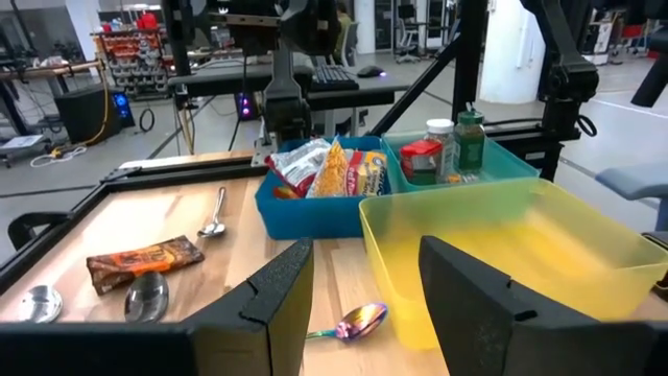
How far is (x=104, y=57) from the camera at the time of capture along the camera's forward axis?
14.487ft

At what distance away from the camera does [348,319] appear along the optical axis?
327mm

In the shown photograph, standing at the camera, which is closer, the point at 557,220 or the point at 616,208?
the point at 557,220

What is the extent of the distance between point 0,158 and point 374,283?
4807 millimetres

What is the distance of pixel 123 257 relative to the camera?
0.421 metres

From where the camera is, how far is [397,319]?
0.298 meters

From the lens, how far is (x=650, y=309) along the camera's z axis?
1.071 feet

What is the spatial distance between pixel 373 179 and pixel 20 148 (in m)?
4.631

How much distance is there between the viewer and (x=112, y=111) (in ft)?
13.432

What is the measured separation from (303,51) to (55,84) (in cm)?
517.4

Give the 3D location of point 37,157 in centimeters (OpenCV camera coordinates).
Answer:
(-332.0, -37.9, 370.0)

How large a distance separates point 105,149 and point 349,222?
4.277m

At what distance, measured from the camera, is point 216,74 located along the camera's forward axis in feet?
3.652

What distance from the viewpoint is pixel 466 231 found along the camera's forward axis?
467mm

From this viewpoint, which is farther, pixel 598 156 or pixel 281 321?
pixel 598 156

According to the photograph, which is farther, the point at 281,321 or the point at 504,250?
the point at 504,250

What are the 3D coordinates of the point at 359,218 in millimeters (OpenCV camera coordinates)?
(31, 37, 460)

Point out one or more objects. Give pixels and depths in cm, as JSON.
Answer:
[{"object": "snack bar", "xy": [141, 259], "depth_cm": 42.6}]
